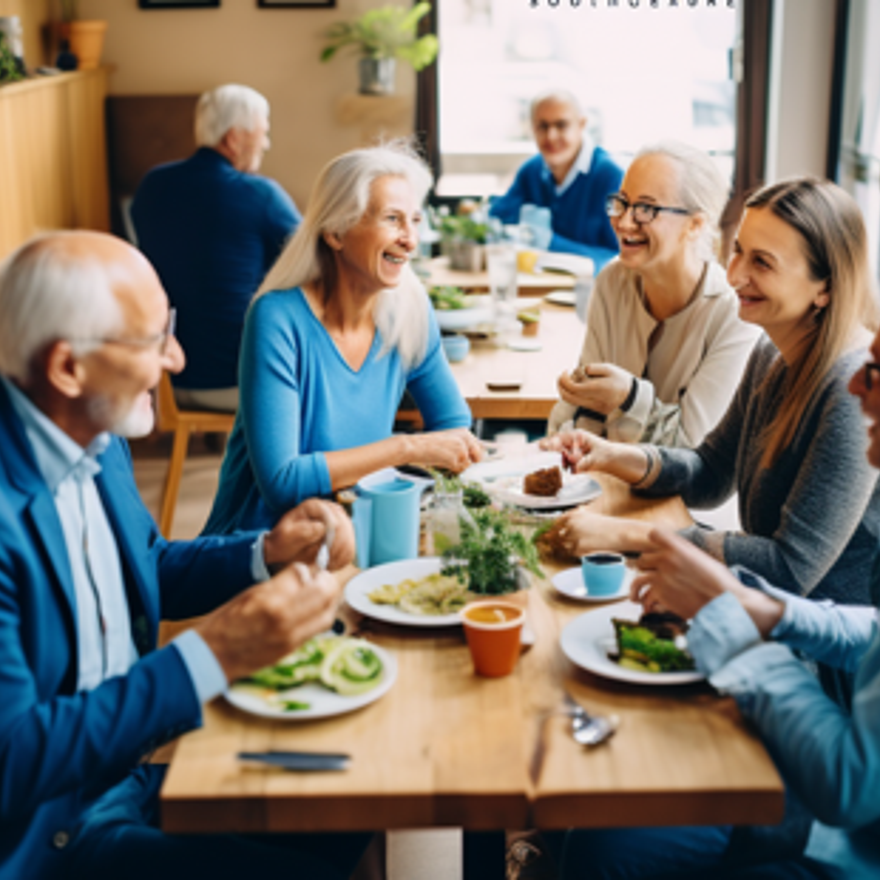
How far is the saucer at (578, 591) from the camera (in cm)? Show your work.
Edges: (551, 583), (631, 584)
Physical size ~ 11.3 cm
Size in the image = sqrt((631 - 551)**2 + (584 - 583)**2) = 80 px
Focal length ~ 1220 px
Distance = focal length * physical size / size in the image = 1220 * 11.3 / 80 = 172.3 cm
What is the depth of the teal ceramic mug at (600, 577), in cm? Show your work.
Edges: (581, 572), (626, 572)
Physical size ~ 6.1 cm
Size in the image = 626 - 581 = 45 px
Distance = focal length * physical size / size in the image = 1220 * 6.1 / 45 = 165.4 cm
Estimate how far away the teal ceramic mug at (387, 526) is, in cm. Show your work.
Edges: (387, 470), (387, 562)
Physical size ~ 13.5 cm
Size in the image = 562 - 470 = 92 px
Distance = focal length * physical size / size in the image = 1220 * 13.5 / 92 = 179.0 cm
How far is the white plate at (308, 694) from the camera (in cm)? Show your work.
Edges: (223, 697), (396, 661)
Physical size ~ 20.1 cm
Size in the image = sqrt((396 - 223)**2 + (697 - 661)**2) = 177 px
Distance = focal length * physical size / size in the image = 1220 * 20.1 / 177 = 138.5 cm
